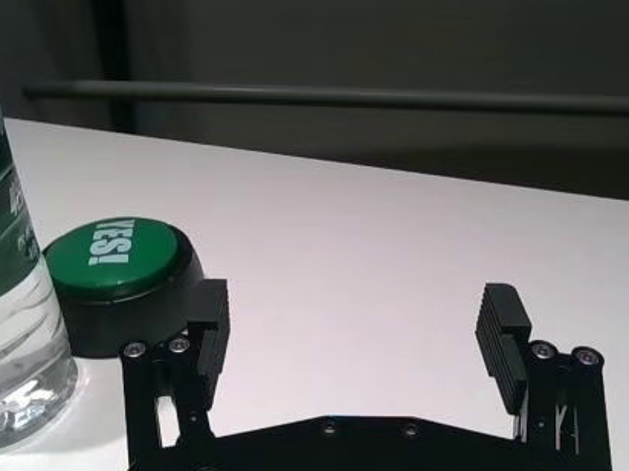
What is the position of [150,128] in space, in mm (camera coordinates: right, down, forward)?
(-283, -185, 1035)

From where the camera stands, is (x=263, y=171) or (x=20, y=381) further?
(x=263, y=171)

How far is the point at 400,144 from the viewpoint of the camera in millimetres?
979

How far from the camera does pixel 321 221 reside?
1.230 ft

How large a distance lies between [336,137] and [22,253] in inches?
32.12

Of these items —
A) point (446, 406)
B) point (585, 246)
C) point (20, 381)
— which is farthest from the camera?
point (585, 246)

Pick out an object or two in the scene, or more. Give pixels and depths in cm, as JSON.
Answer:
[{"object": "disc", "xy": [121, 279], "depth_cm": 25.6}]

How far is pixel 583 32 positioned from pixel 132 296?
2.600 ft

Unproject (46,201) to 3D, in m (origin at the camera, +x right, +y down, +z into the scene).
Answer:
(-0.180, -0.023, 0.403)

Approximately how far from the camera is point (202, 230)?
368 mm

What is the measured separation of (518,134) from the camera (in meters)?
0.934

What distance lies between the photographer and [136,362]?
0.142 metres

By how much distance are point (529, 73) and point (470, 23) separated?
0.115 m

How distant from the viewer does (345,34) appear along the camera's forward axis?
2.895 ft

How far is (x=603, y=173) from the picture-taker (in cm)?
93.7

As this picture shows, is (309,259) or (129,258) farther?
(309,259)

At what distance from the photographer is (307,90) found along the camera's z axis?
29.99 inches

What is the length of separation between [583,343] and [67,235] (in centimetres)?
24.6
